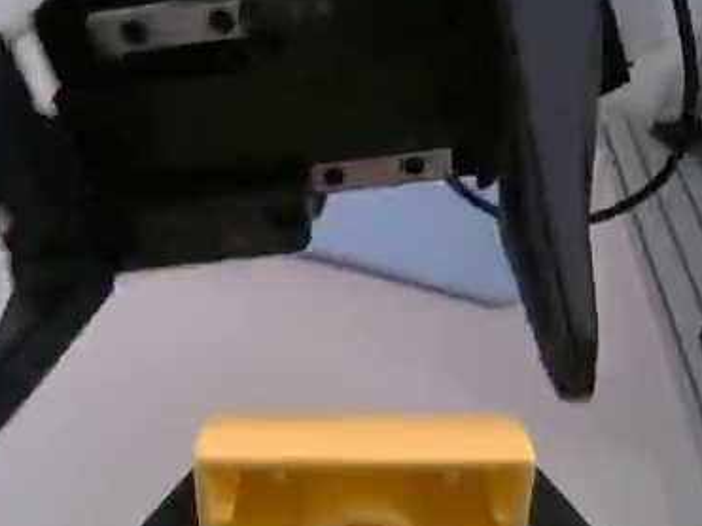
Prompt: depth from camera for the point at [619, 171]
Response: The point at [619, 171] sits about 83.2 centimeters away.

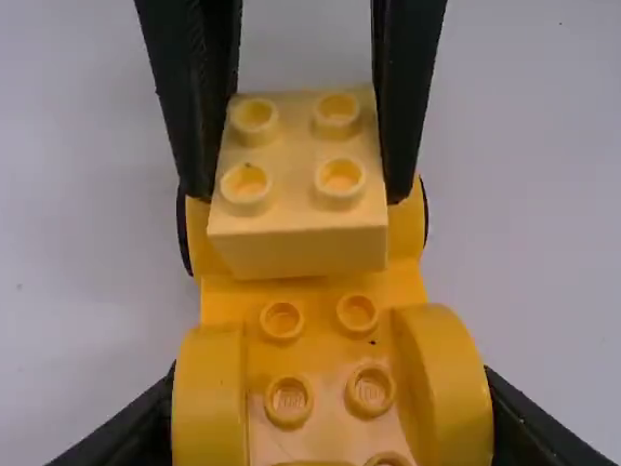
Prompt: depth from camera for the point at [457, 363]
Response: The point at [457, 363] sits about 7.2 centimeters away.

